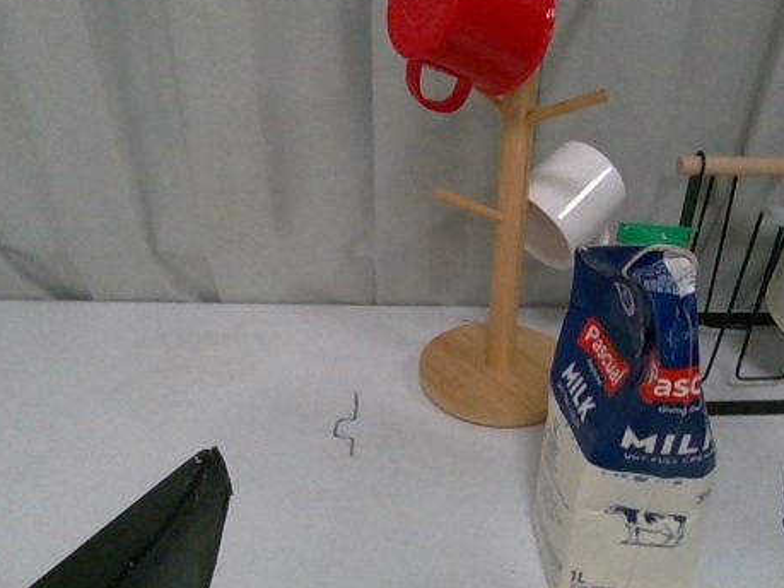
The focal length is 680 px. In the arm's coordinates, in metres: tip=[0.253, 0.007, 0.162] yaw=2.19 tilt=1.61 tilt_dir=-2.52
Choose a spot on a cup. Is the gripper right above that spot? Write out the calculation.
Cup: pixel (468, 11)
Spot straight below the gripper: below the picture
Offset right in the picture ~ 0.008 m
Offset up in the picture ~ 0.292 m
Picture right, in the arm's axes = (cos(yaw), sin(yaw)) = (cos(2.19), sin(2.19)) = (-0.580, 0.814)
Picture up, in the arm's axes = (-sin(yaw), cos(yaw)) = (-0.814, -0.580)
Move = offset right * picture right + offset up * picture up = 0.008 * (-0.580, 0.814) + 0.292 * (-0.814, -0.580) = (-0.242, -0.163) m
New position = tip + move = (0.253, 0.007) + (-0.242, -0.163) = (0.011, -0.156) m
Length of the move = sqrt((-0.242)**2 + (-0.163)**2) = 0.292 m
Lined up (within 0.02 m)? 0.292 >= 0.02, so no
